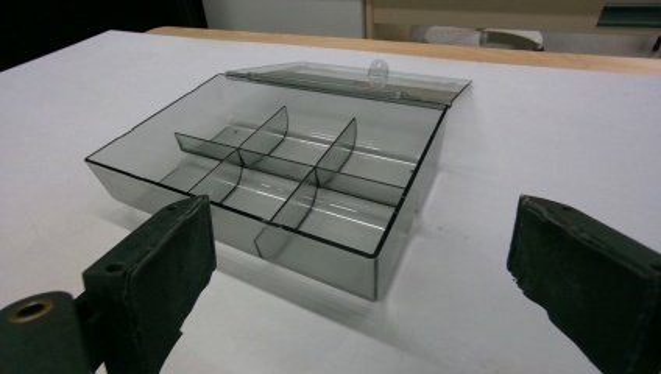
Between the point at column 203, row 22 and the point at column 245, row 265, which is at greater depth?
Of the point at column 203, row 22 and the point at column 245, row 265, the more distant from the viewpoint is the point at column 203, row 22.
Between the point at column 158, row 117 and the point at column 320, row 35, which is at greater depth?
Of the point at column 158, row 117 and the point at column 320, row 35, the more distant from the viewpoint is the point at column 320, row 35.
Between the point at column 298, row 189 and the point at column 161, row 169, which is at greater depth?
Of the point at column 298, row 189 and the point at column 161, row 169, the more distant from the viewpoint is the point at column 161, row 169.
